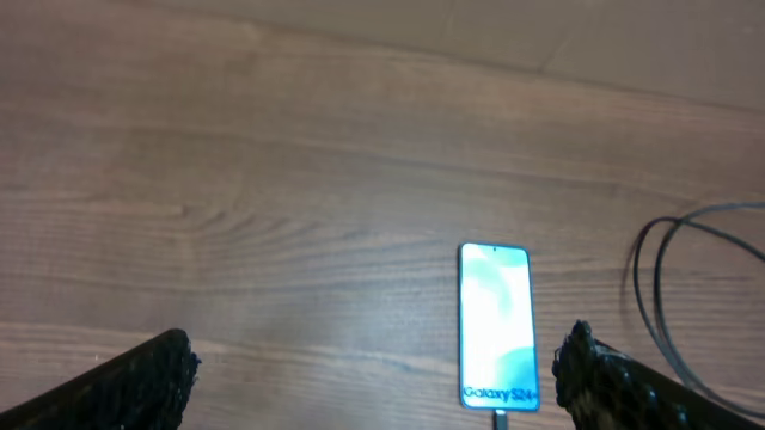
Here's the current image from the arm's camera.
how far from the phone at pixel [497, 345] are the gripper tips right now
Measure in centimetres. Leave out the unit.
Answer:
31.0
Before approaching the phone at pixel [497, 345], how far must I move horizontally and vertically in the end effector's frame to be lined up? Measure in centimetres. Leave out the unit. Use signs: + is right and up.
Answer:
(11.0, -20.3)
